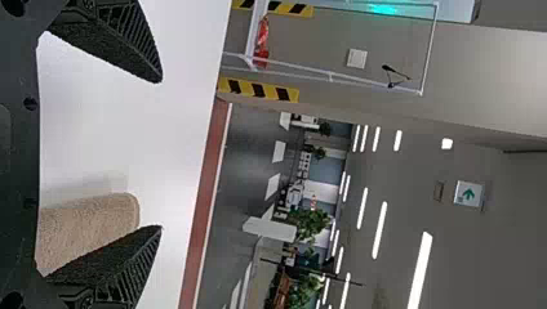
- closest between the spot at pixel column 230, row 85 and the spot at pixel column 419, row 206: spot at pixel column 230, row 85
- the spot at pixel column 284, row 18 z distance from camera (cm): 205
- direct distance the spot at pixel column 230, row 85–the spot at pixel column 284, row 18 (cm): 63
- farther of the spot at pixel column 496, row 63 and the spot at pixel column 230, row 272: spot at pixel column 230, row 272
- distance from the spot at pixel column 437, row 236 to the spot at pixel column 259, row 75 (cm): 303
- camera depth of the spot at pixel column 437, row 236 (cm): 345
